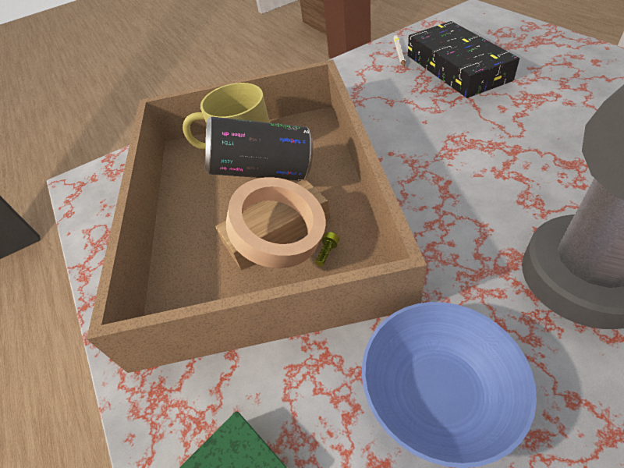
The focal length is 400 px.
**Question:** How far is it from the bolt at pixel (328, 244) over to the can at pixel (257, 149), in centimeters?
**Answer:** roughly 13 cm

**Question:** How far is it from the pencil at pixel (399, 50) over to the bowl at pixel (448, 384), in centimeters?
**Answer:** roughly 61 cm

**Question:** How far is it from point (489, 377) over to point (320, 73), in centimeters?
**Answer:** roughly 48 cm

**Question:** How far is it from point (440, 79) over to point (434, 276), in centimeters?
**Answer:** roughly 40 cm

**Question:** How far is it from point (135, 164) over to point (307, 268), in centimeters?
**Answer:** roughly 26 cm

